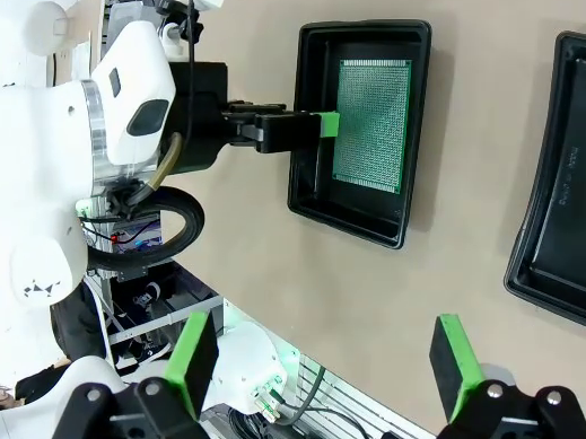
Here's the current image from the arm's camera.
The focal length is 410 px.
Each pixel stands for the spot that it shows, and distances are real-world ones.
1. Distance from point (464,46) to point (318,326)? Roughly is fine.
34 centimeters.
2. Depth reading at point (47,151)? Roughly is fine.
22 centimeters.
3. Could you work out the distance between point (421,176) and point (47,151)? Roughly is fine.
29 centimeters.
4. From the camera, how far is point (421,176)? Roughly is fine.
34 centimeters.
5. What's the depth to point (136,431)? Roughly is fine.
10 centimeters.
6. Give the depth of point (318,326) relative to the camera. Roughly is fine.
47 centimeters.
